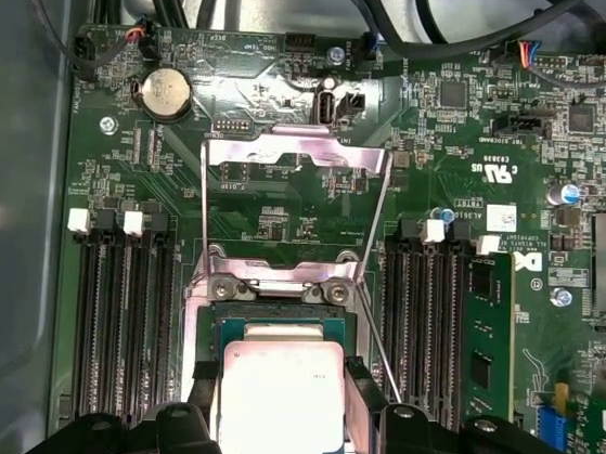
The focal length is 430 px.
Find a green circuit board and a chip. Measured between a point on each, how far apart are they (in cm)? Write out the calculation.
Green circuit board: pixel (286, 212), depth ≈ 18.0 cm
Chip: pixel (580, 114), depth ≈ 18.7 cm
Gap in the image plane ≈ 13.6 cm
Depth gap = 18.7 − 18.0 = 0.7 cm
Total distance = √(gap in the image plane² + depth gap²) = √(13.6² + 0.7²) = 13.6 cm
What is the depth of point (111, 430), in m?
0.097
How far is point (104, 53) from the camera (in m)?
0.178
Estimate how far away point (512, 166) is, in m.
0.185
